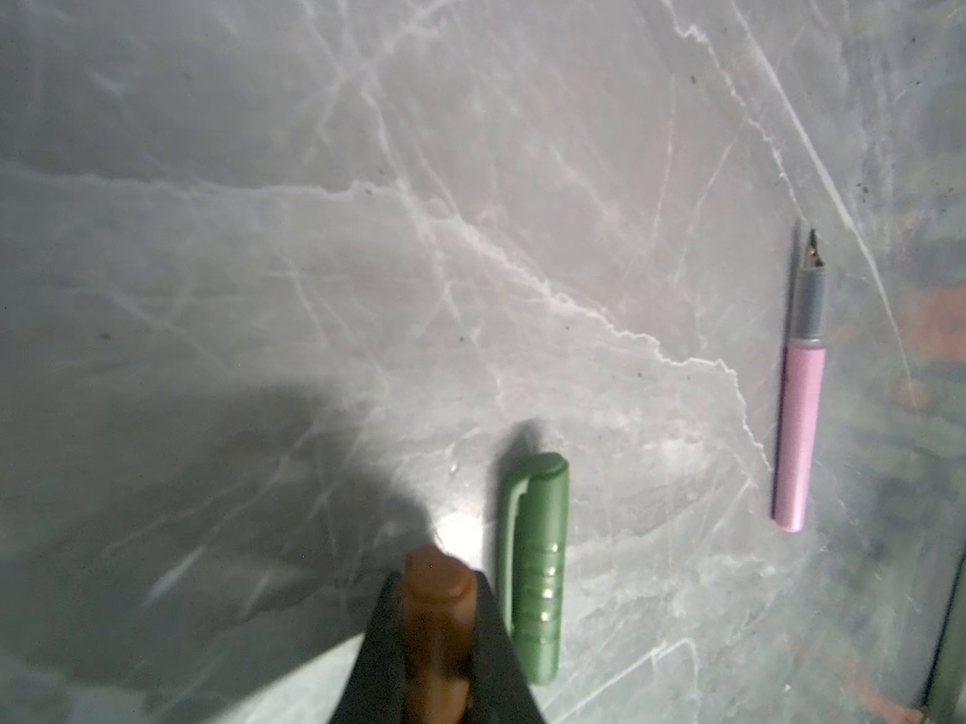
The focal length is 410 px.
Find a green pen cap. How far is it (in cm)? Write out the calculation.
Location: (532, 563)
Edges: (495, 566), (564, 570)
Size in the image = √((564 - 495)² + (570 - 566)²) = 69 px
Actual size ≈ 1.8 cm
Distance from the camera = focal length × actual size / size in the image = 410 × 1.8 / 69 = 10.7 cm
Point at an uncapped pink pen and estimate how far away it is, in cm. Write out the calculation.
Location: (798, 399)
Edges: (785, 530), (817, 247)
Size in the image = √((817 - 785)² + (530 - 247)²) = 285 px
Actual size ≈ 11.7 cm
Distance from the camera = focal length × actual size / size in the image = 410 × 11.7 / 285 = 16.8 cm
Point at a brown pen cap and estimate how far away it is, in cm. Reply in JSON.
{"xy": [434, 578], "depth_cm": 7.3}
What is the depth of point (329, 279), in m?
0.081
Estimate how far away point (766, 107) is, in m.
0.143
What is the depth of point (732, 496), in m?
0.170
